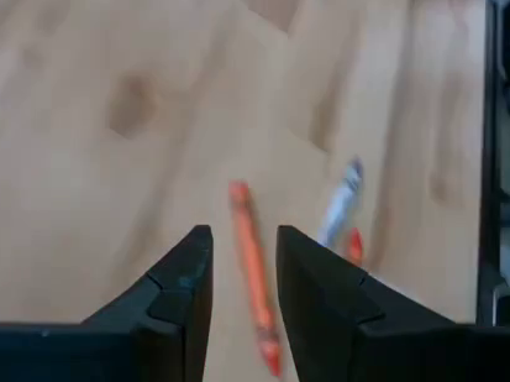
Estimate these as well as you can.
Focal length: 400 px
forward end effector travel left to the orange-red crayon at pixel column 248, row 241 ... 7.6 cm
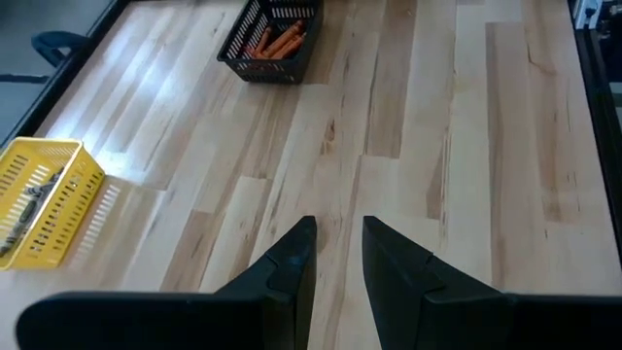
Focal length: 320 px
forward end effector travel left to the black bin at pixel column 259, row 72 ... 33.0 cm
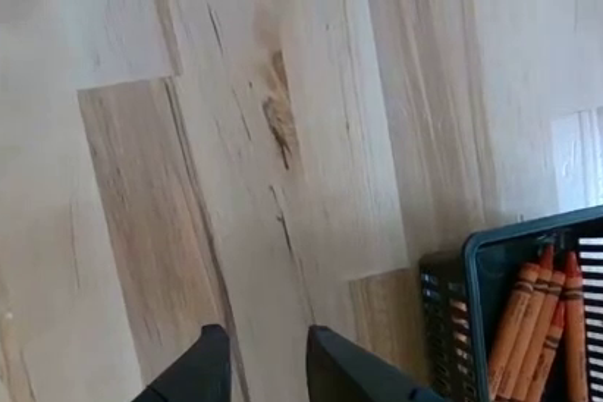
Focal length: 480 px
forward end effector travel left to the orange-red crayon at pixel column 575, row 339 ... 11.5 cm
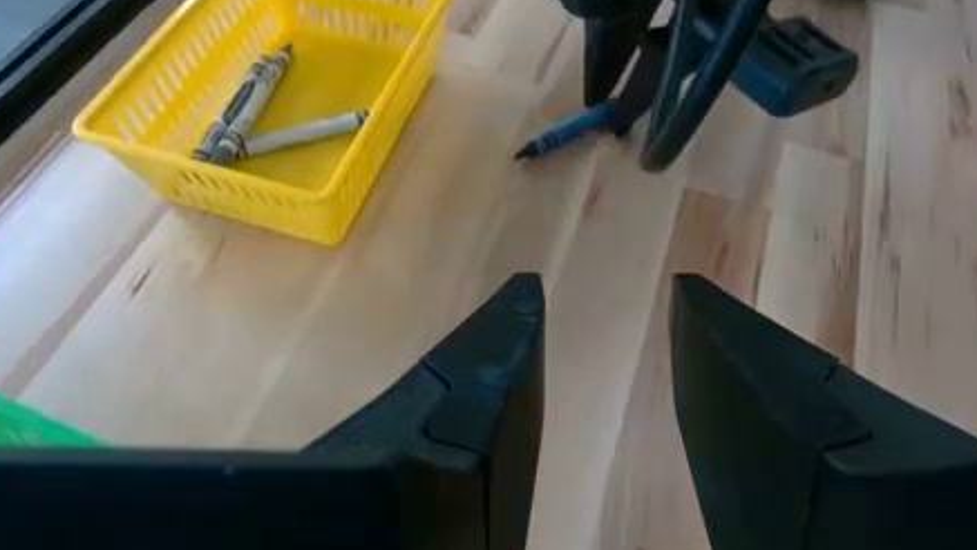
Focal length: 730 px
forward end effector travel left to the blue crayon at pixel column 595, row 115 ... 27.1 cm
